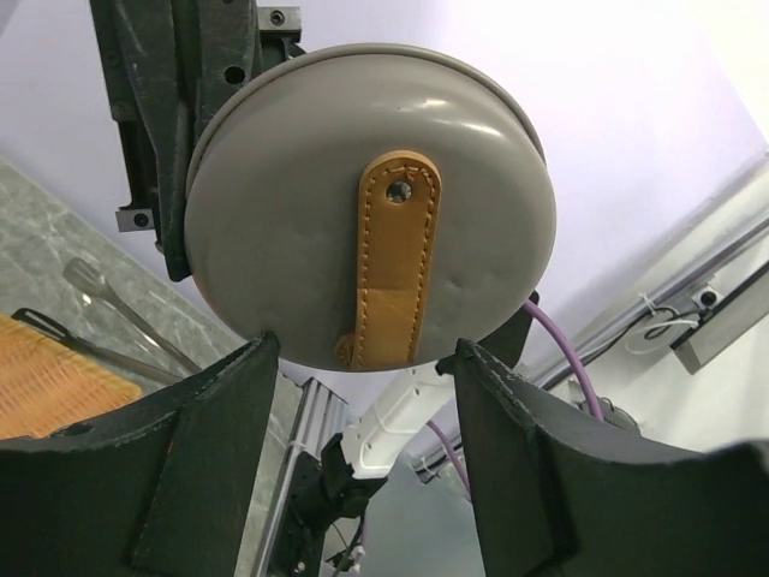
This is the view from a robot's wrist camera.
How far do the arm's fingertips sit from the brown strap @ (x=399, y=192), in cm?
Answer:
5.9cm
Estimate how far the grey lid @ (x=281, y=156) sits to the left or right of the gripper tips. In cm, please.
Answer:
1.6cm to the left
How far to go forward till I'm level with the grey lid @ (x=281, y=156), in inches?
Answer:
0.2in
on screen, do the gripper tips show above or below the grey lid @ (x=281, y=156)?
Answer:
below
